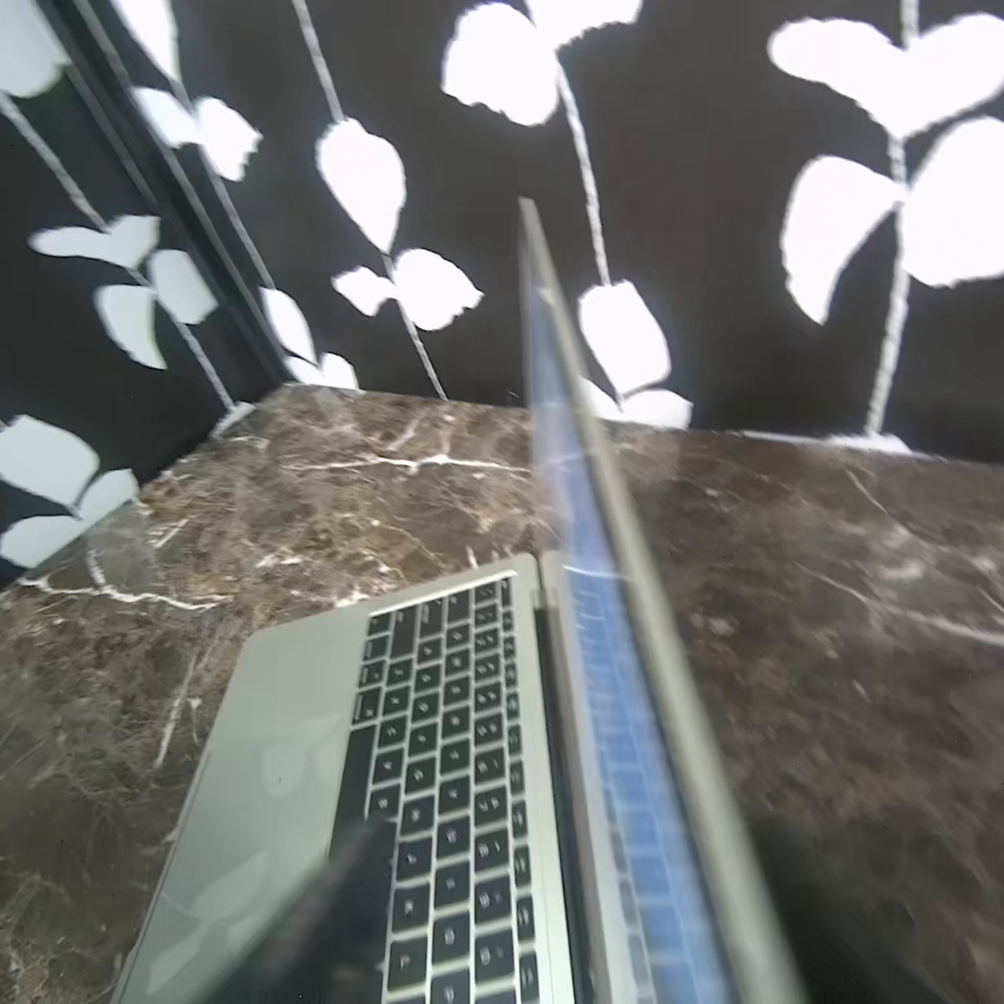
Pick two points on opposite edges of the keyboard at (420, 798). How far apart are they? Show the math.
True size ≈ 10.0 cm
Opposite edges: (338, 806), (524, 789)
Size in pixels = √((524 − 338)² + (806 − 789)²) = 187 px
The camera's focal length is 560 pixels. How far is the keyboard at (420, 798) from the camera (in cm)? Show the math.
Depth = focal length × true size ÷ size in pixels = 560 × 10.0 ÷ 187 = 29.9 cm
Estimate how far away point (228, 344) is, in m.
0.720
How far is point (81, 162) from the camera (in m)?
0.580
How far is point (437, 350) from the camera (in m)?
0.585
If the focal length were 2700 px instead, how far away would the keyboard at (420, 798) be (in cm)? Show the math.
Depth = focal length × true size ÷ size in pixels = 2700 × 10.0 ÷ 187 = 144.4 cm
